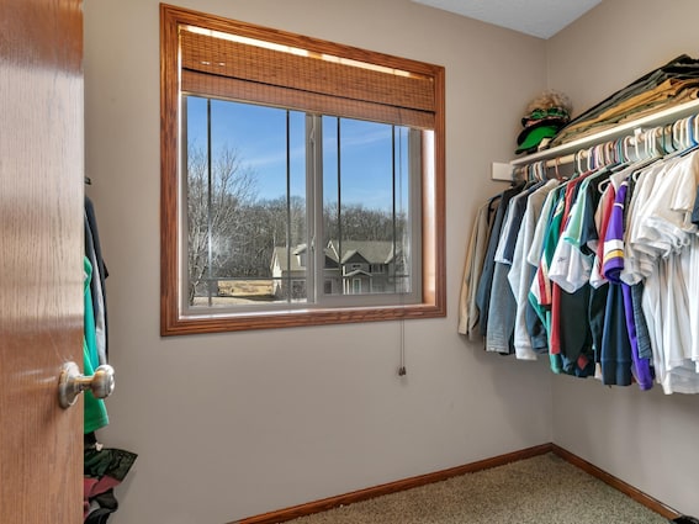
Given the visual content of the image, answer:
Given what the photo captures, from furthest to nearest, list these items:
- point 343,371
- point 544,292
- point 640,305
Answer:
1. point 343,371
2. point 544,292
3. point 640,305

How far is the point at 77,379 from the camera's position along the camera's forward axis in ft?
2.20

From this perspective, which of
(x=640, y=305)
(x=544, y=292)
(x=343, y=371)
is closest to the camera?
(x=640, y=305)

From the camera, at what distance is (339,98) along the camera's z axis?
1952mm

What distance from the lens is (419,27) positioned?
210 centimetres

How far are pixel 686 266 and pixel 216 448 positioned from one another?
1842 mm

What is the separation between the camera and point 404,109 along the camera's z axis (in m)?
2.08

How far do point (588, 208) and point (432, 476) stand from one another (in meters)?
1.49

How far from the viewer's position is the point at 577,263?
4.86ft

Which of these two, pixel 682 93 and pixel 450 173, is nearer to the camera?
pixel 682 93

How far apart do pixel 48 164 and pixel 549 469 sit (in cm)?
250

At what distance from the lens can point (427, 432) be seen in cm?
209

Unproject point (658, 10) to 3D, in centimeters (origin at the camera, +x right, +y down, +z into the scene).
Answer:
(139, -113, 181)

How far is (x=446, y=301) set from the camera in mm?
2148

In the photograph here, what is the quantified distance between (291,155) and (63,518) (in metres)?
1.65

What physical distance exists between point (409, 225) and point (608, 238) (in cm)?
101

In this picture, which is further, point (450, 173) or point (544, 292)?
point (450, 173)

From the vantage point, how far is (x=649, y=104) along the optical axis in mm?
1625

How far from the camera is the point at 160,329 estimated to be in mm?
1671

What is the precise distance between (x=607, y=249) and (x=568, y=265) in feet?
0.54

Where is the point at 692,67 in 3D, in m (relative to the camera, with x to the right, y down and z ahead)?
(1.33, -0.76, 1.56)

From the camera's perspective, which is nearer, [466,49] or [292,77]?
[292,77]

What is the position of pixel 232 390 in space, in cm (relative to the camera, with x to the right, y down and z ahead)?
(-49, 54, 177)
